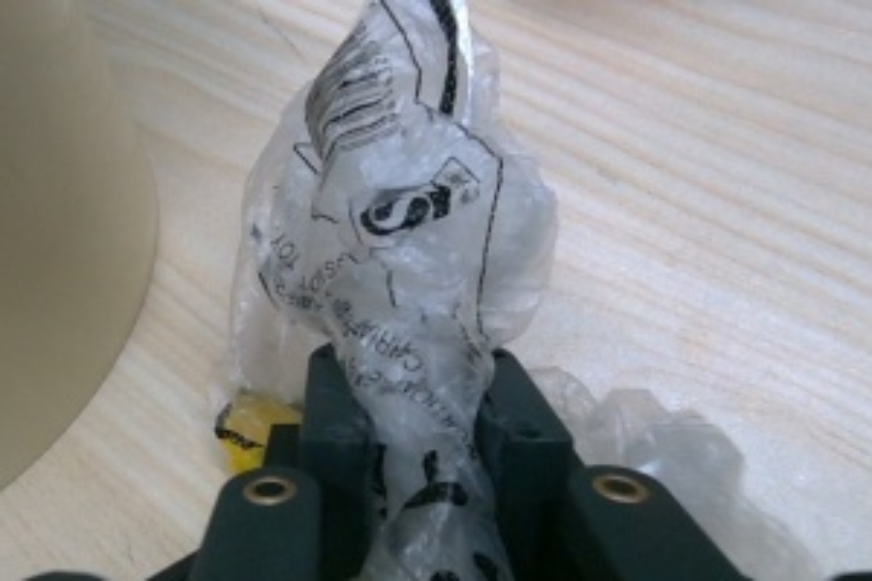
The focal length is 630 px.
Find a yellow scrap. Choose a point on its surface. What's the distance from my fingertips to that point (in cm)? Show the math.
Where the fingertips would meet: at (400, 396), depth ~ 11.2 cm
Yellow scrap: at (248, 434), depth ~ 9.7 cm
Forward = object depth - fingertip depth = 9.7 - 11.2 = -1.5 cm
Right of the fingertips ~ -2.4 cm
Down from the fingertips ~ 0.5 cm
Straight-line distance = sqrt(forward**2 + right**2 + down**2) = sqrt((-1.5)**2 + (-2.4)**2 + 0.5**2) = 2.9 cm
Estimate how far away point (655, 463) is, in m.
0.100
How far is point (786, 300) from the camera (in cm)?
12.1
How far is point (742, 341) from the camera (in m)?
0.119
